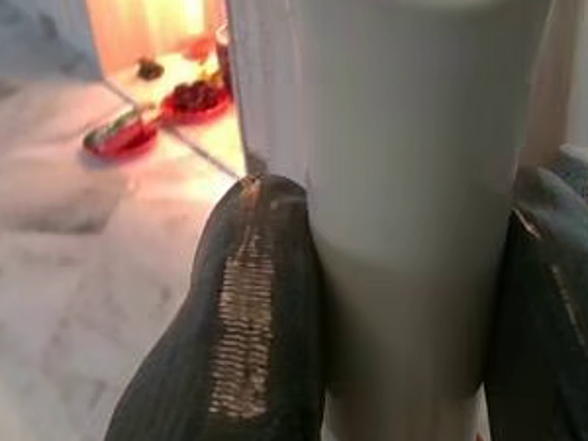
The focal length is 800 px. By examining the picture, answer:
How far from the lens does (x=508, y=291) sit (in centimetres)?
8.2

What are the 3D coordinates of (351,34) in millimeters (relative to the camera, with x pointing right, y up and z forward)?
(5, 15, 64)

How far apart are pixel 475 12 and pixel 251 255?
30mm

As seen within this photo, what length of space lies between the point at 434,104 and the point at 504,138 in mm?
10

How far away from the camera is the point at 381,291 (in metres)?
0.079

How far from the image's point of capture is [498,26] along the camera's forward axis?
0.063 meters

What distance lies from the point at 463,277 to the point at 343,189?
1.5 centimetres

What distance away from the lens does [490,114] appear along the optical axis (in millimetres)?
69

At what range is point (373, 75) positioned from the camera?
6.5 centimetres

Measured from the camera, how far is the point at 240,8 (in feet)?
4.224

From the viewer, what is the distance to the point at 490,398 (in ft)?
0.289

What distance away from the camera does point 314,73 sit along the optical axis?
0.231 ft

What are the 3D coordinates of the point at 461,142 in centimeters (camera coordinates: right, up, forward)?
(1.5, 0.7, 6.9)

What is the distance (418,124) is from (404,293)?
0.019m

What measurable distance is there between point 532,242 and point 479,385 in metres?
0.021

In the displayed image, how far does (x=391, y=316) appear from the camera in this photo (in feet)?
0.265

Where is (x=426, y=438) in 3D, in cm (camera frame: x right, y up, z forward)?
(1.6, -2.5, 9.5)
